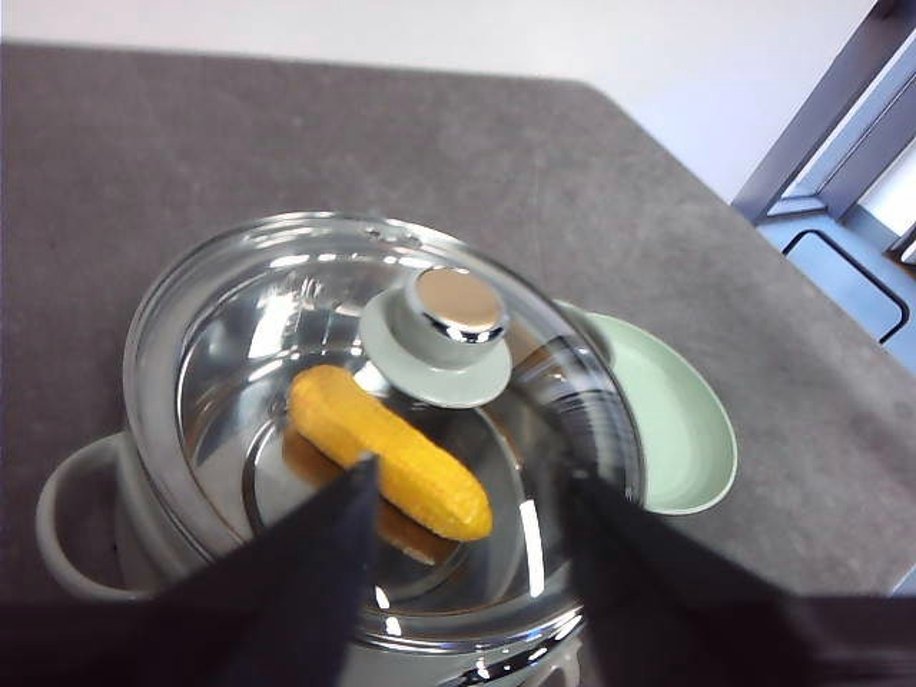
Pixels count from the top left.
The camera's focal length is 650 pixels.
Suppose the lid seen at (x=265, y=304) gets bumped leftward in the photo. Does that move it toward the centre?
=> no
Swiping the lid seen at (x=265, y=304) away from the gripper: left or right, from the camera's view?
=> left
